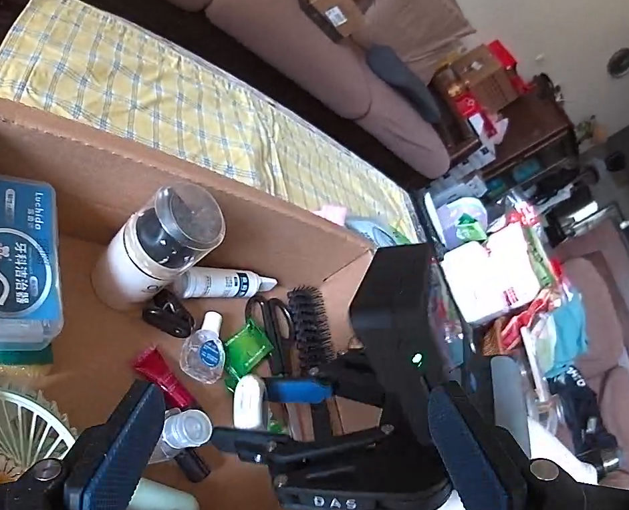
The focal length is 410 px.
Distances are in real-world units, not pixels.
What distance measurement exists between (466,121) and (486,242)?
1.02m

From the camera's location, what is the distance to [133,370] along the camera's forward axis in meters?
0.24

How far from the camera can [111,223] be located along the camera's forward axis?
0.25m

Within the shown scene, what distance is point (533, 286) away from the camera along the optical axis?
2.732ft

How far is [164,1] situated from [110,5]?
0.13 m

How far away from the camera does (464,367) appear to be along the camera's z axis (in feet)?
0.60

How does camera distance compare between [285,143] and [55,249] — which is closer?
[55,249]

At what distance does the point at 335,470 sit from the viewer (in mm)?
167

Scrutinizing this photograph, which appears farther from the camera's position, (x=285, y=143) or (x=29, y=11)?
(x=285, y=143)

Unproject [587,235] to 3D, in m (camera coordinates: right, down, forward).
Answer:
(1.605, -0.137, 2.038)

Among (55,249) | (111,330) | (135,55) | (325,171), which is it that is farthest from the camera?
(325,171)

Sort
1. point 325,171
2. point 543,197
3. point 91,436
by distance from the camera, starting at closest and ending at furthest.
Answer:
point 91,436 → point 325,171 → point 543,197

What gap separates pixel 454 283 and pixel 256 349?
64.5cm

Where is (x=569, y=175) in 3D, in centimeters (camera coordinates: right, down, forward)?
(212.9, -68.5, 293.6)

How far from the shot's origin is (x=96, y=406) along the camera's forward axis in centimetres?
21.2

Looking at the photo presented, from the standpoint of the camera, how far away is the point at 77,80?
1.037 ft

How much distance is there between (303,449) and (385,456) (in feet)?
0.14

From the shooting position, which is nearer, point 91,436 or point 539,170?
point 91,436

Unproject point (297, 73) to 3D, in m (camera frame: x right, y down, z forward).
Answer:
(-0.044, -0.508, 1.076)

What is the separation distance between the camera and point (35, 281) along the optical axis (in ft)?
0.54

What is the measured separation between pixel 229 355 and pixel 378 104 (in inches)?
47.79

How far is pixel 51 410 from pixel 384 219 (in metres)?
0.65

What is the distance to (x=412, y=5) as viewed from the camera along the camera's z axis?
149.5 cm
